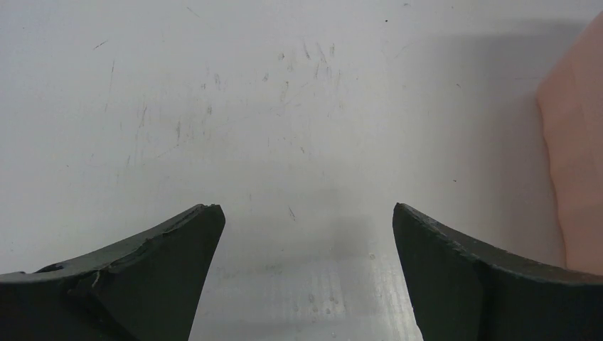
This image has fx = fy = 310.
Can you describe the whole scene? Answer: A plain, light grey surface with scratches and dark scuff marks fills most of the view. Two black gripper fingers reach in from the bottom left and bottom right corners. Part of a pinkish-beige object stands at the right edge, with a soft shadow beside it.
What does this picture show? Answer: It shows two dark gripper fingers over a scuffed, pale surface, with part of a pinkish object at the right edge.
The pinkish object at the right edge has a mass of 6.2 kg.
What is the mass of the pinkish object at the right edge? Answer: Its mass is 6.2 kg.
The spot at pixel (78, 26) or the point at (576, 141), farther from camera? Answer: The spot at pixel (78, 26) is farther.
Distance of the spot at pixel (409, 233) from camera < 0.24 meters? (yes/no) Answer: Yes.
